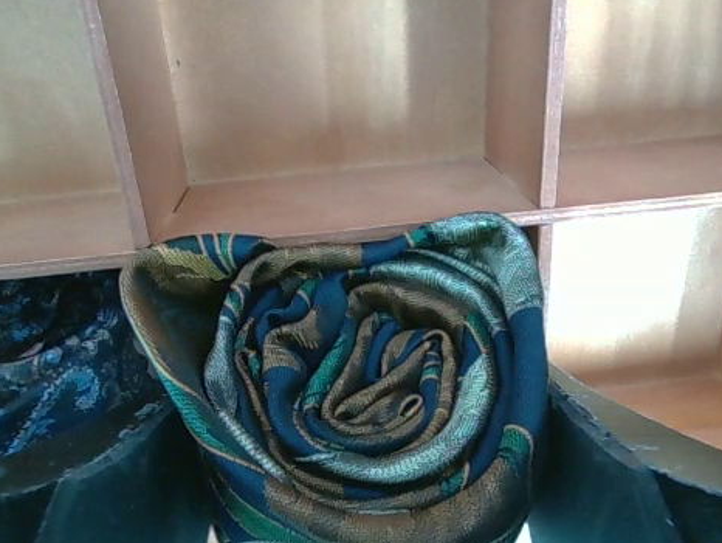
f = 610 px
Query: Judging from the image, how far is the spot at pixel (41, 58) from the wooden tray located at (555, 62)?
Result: About 120 millimetres.
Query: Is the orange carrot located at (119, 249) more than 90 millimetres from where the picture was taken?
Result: No orange carrot in view, so I can't say.
